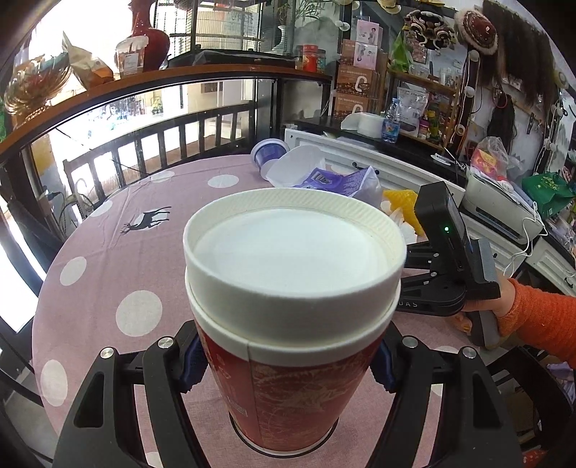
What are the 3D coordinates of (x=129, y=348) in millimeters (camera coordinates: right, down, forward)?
(-180, 121, 180)

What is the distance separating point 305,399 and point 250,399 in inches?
0.84

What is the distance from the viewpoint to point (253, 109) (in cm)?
136.5

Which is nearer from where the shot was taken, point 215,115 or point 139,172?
point 139,172

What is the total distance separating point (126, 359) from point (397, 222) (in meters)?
0.39

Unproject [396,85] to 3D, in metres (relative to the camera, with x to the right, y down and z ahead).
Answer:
(0.535, -0.779, 0.799)

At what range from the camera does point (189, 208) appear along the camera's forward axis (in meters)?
0.39

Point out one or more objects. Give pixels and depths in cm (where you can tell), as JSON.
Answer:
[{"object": "red paper cup", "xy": [288, 259], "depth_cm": 6.9}, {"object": "orange sleeve", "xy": [540, 317]}, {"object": "purple tub", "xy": [270, 151], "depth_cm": 45.3}, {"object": "pink dotted tablecloth", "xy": [144, 245], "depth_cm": 30.6}]

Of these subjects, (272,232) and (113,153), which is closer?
(272,232)

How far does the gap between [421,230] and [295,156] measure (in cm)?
27.4

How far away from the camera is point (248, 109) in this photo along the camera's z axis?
4.449ft

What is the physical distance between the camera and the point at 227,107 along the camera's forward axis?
1223 millimetres

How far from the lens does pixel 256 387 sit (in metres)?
0.06

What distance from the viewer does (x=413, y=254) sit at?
0.791ft

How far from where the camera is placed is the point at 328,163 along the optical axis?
874mm

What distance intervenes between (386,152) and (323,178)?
0.57 m

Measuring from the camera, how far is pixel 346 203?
95 millimetres

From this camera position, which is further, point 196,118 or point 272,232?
point 196,118
